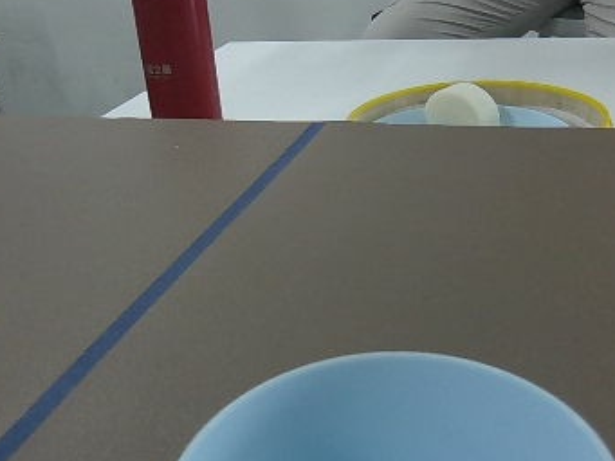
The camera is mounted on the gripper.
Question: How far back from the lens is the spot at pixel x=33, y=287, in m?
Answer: 0.41 m

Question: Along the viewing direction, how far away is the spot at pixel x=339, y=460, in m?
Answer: 0.18 m

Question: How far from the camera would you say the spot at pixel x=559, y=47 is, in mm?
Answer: 1117 mm

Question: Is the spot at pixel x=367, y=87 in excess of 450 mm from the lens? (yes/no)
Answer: Yes

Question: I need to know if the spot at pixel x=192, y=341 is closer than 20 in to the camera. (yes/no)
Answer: Yes

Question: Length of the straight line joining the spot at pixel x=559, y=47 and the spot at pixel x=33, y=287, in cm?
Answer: 89 cm

